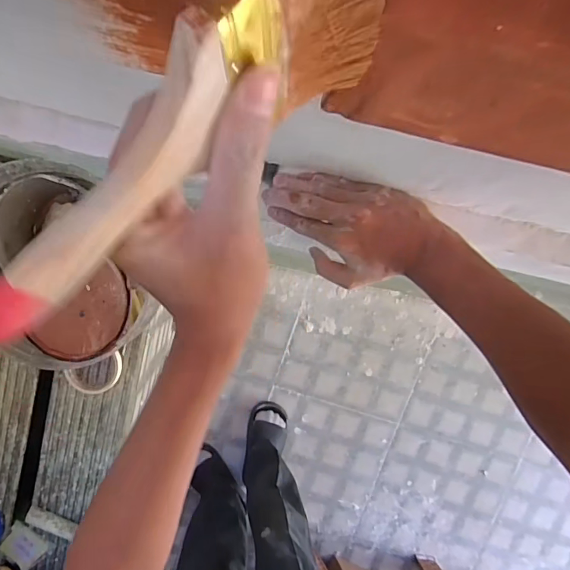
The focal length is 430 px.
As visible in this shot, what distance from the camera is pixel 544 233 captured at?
504 millimetres

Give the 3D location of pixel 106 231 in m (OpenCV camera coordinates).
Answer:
(-0.068, -0.019, 0.160)

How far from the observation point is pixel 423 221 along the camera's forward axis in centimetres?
45.8

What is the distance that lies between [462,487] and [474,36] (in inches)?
55.12

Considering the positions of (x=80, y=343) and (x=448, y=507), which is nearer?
(x=80, y=343)

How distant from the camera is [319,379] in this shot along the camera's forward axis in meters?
1.258

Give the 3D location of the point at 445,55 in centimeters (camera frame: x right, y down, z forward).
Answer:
(5.8, -8.4, 20.4)

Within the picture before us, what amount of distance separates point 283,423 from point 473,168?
3.143 ft

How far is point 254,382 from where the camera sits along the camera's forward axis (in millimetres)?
1219

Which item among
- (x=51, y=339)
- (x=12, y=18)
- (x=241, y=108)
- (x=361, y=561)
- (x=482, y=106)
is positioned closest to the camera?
(x=241, y=108)

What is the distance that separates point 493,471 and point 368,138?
127.6 centimetres

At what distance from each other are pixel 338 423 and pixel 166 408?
3.639ft

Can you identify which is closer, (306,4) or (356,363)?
(306,4)

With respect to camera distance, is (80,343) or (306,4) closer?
(306,4)

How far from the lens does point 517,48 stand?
7.87 inches

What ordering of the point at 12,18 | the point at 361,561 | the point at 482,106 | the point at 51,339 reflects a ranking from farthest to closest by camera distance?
the point at 361,561
the point at 51,339
the point at 12,18
the point at 482,106

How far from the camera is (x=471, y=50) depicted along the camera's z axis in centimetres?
20.0

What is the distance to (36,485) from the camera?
2.081 feet

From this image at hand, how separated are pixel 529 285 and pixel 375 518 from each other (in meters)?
0.840

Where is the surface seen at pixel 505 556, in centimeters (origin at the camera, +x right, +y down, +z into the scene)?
(66.5, 84.6, 133.5)

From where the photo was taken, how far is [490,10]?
0.644ft

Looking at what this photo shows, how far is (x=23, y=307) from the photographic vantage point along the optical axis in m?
0.142

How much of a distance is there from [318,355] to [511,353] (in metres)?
0.914
